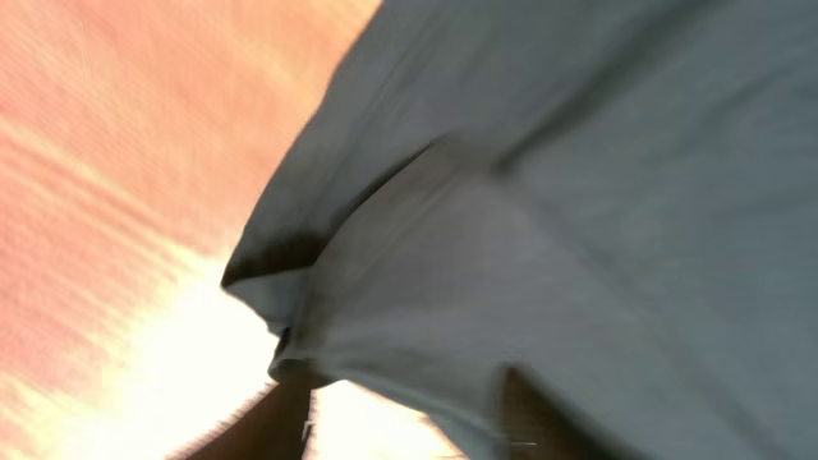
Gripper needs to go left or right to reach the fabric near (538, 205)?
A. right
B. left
A
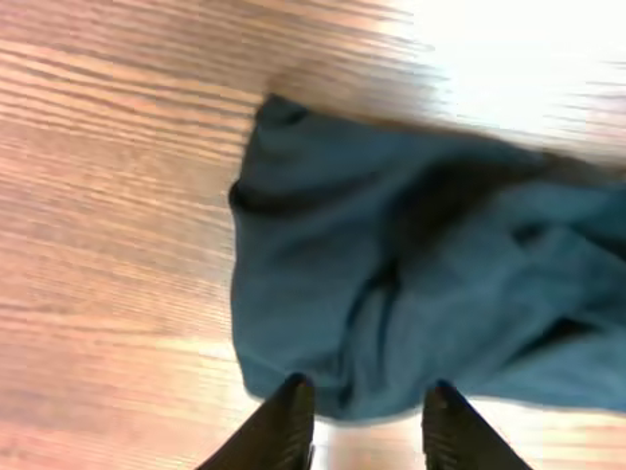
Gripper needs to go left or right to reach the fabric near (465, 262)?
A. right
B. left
A
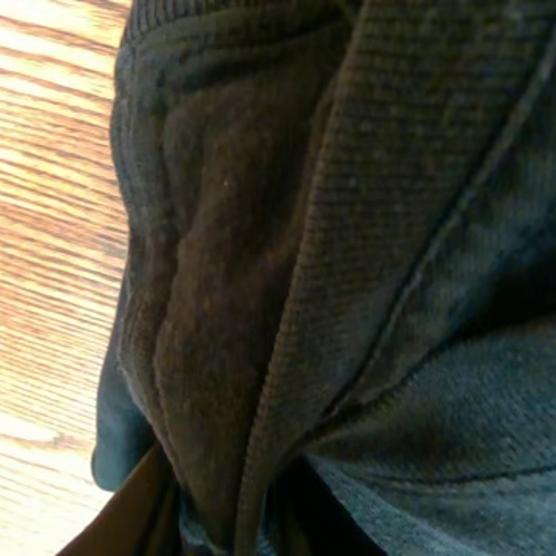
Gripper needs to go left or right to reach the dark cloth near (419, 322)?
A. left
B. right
B
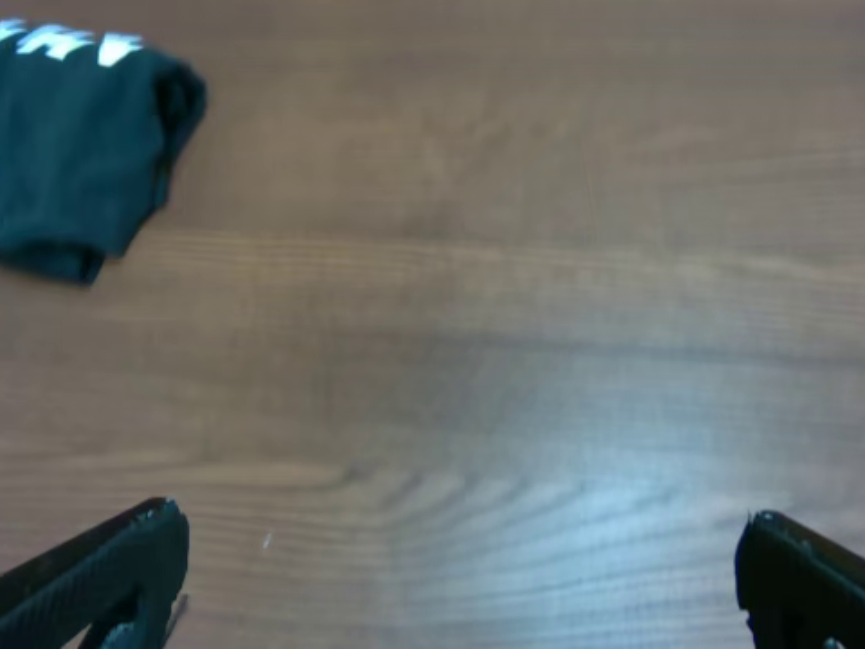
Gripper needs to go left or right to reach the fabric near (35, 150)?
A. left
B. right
A
